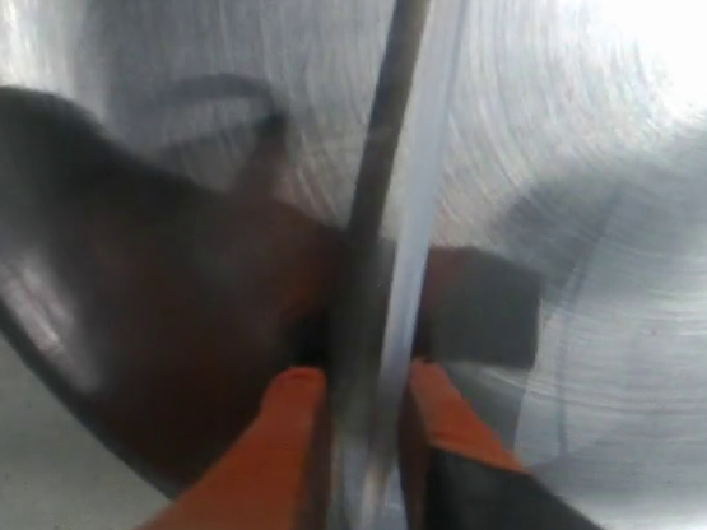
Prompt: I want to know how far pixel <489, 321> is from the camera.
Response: 0.109 m.

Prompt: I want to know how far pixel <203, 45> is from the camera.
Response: 0.088 m.

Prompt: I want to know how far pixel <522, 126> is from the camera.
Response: 0.097 m.

